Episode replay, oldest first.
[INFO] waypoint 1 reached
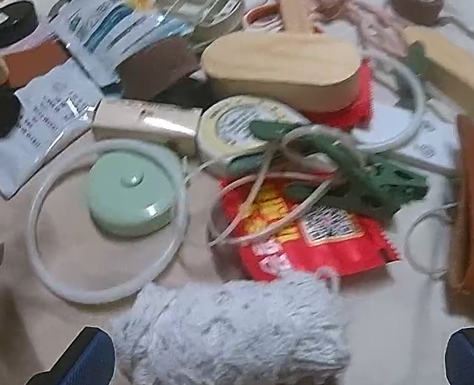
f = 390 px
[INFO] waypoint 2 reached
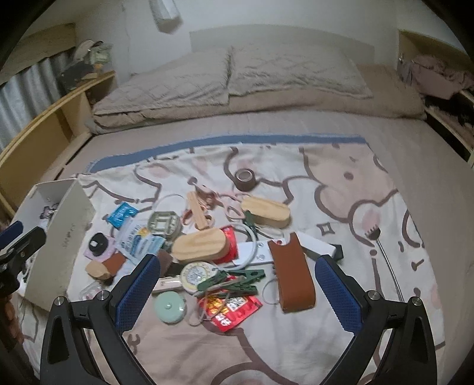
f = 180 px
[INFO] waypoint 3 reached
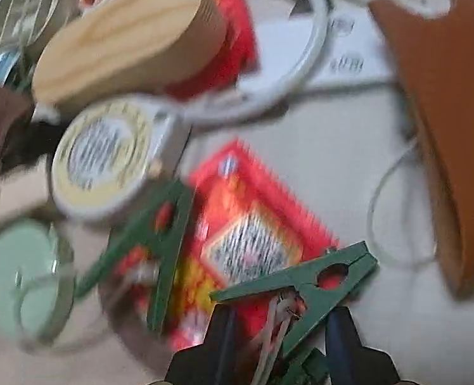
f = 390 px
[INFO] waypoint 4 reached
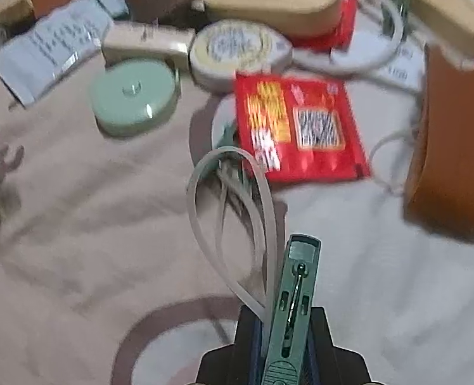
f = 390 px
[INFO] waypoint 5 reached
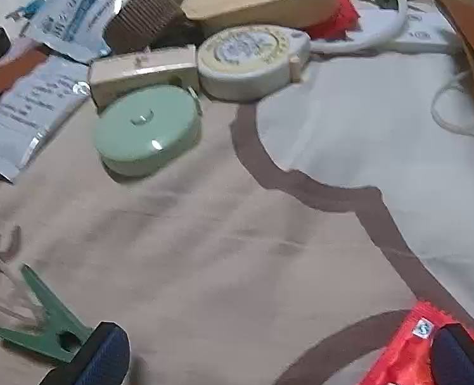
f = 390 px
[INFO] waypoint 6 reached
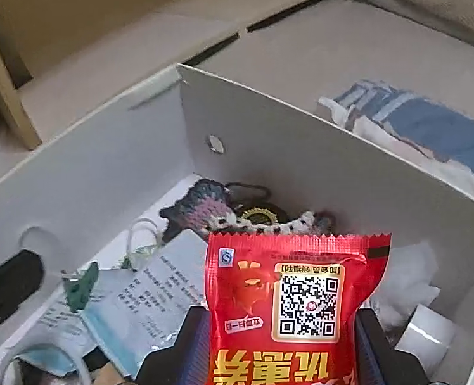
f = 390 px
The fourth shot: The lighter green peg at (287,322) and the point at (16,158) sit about 16.9 centimetres from each other.
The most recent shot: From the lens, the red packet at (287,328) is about 11.1 centimetres away.
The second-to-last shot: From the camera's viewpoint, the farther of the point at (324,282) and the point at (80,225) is the point at (80,225).
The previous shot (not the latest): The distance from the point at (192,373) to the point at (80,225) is 7.2 centimetres.
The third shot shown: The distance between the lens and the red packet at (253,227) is 12.0 centimetres.
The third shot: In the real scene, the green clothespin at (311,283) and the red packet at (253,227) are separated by 2.5 centimetres, point to point.
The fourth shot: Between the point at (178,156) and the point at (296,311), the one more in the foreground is the point at (296,311).
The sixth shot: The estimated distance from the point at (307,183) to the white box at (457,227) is 10.2 centimetres.
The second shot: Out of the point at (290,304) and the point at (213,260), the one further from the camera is the point at (213,260).
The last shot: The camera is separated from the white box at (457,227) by 18.9 centimetres.
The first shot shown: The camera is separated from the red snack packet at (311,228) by 15.5 centimetres.
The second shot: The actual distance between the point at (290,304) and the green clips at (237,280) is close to 7.7 centimetres.
